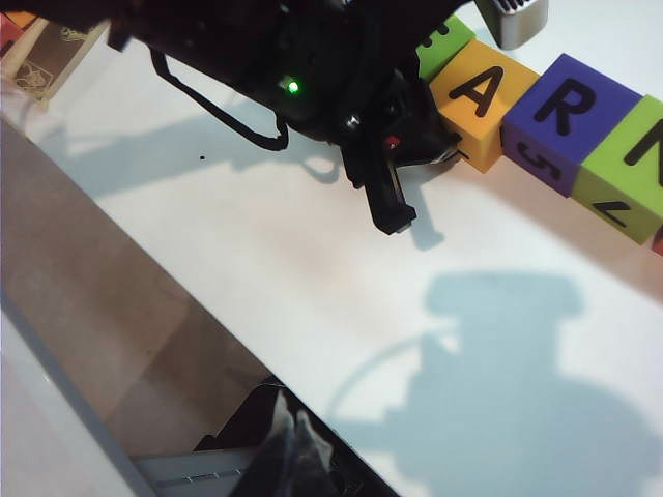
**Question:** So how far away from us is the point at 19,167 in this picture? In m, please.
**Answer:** 1.813 m.

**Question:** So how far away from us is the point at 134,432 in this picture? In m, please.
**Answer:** 1.369 m.

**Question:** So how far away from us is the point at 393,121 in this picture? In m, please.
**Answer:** 0.227 m.

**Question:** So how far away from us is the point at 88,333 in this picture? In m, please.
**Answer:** 1.509 m.

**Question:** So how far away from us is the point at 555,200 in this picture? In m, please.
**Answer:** 0.299 m.

